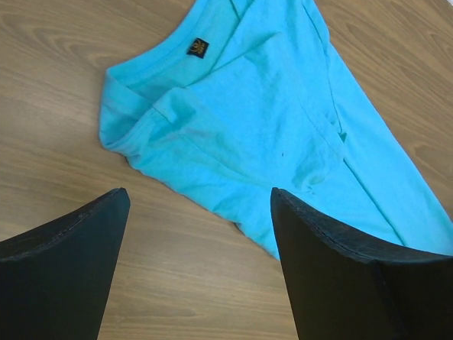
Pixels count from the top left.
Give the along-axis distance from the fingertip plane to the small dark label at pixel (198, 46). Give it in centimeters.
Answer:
18.8 centimeters
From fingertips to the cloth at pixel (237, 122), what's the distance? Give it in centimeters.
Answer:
16.8 centimeters
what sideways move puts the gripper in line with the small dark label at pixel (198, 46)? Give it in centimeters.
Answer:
0.5 centimeters left
